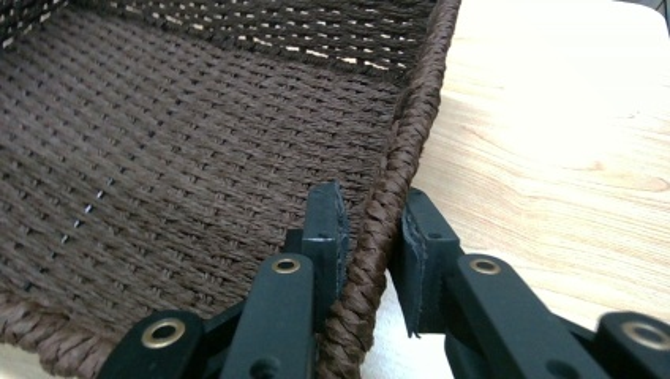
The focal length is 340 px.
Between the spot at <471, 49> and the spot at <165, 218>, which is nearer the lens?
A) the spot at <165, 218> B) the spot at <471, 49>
A
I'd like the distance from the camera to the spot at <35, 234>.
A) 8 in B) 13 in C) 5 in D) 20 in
A
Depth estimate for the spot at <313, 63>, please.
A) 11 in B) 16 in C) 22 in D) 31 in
A
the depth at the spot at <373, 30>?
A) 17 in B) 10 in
B
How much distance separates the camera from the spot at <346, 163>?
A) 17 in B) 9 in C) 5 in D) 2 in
B
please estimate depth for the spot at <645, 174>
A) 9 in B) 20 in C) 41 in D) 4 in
A
